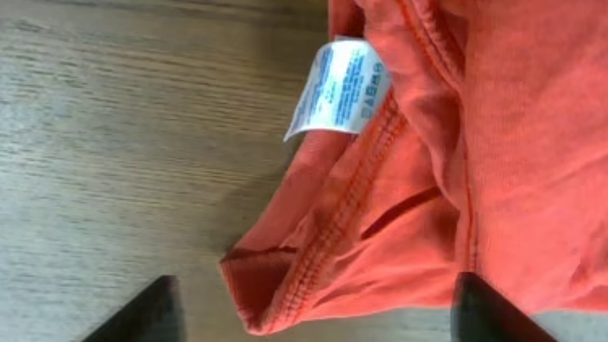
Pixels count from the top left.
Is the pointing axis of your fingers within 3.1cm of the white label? yep
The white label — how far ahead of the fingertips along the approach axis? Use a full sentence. Along the tool axis, the white label sits beyond the tool tip by 7.1cm.
